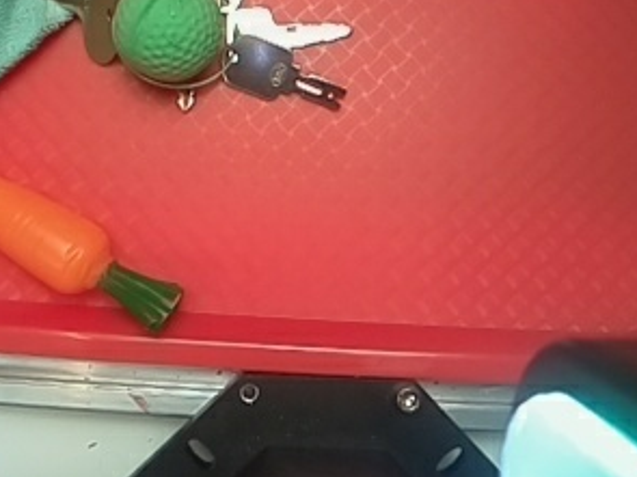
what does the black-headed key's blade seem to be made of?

it looks like it's made of metal.

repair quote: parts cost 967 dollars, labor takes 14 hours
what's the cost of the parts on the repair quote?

967 dollars

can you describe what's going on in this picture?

a red textured surface fills most of the view, with a toy-looking carrot on the left and a bunch of keys with a green ball near the top. a bit of teal cloth pokes in at the top left corner. along the bottom there's a black bracket with screws and a dark rounded part with a bright pale patch.

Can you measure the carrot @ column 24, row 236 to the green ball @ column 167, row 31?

That's roughly 0.097 m.

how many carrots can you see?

just one

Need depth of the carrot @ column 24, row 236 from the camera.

Approximately 0.267 m.

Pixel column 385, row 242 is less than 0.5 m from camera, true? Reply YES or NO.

YES

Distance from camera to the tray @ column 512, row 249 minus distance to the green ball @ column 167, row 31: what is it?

I'd say 0.056 m.

